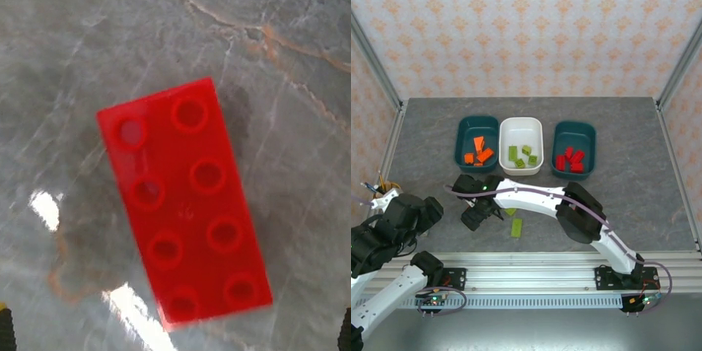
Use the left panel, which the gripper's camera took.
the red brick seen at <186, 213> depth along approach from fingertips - 1.9 cm
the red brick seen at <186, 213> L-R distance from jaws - 0.3 cm to the right
